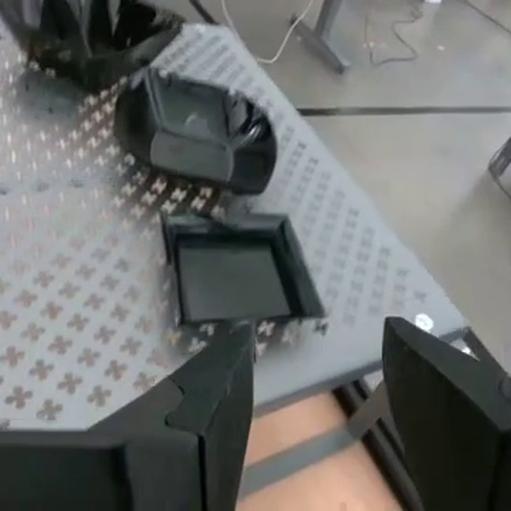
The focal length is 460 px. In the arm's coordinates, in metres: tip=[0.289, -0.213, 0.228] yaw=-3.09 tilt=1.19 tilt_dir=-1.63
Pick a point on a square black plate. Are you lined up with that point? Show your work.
Square black plate: pixel (234, 256)
Where the gripper would land if lowered straight down: (242, 466)
Gap right in the image ≈ -0.010 m
Gap up in the image ≈ 0.096 m
Image right, in the arm's axes = (cos(yaw), sin(yaw)) = (cos(-3.09), sin(-3.09)) = (-0.999, -0.052)
Image up, in the arm's axes = (-sin(yaw), cos(yaw)) = (0.052, -0.999)
Move = gap right · image right + gap up · image up = -0.010 · (-0.999, -0.052) + 0.096 · (0.052, -0.999) = (0.015, -0.095) m
Target = tip + move = (0.289, -0.213) + (0.015, -0.095) = (0.304, -0.308) m
Distance to move = √(0.015² + (-0.095)²) = 0.096 m
Lined up (within 0.02 m)? 0.096 ≥ 0.02, so no
